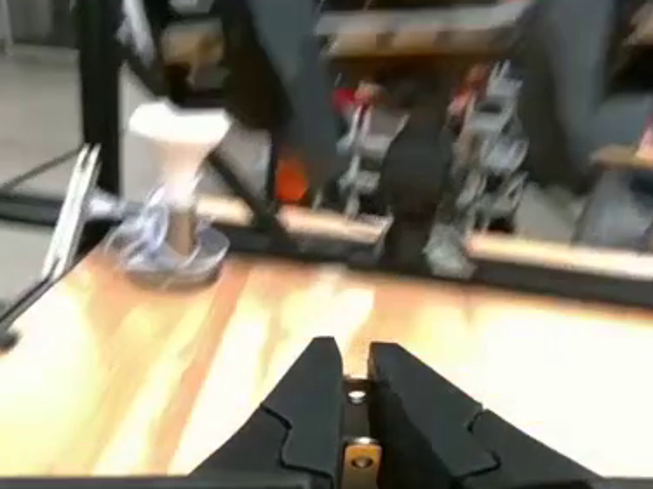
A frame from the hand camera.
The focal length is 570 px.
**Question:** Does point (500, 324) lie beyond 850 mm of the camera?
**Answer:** No.

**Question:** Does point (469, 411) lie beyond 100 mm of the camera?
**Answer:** No.

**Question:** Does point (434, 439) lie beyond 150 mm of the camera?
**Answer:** No.

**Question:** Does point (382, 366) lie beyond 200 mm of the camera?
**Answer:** No.

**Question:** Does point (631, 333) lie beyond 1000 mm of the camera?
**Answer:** No.

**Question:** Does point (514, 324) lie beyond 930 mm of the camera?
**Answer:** No.

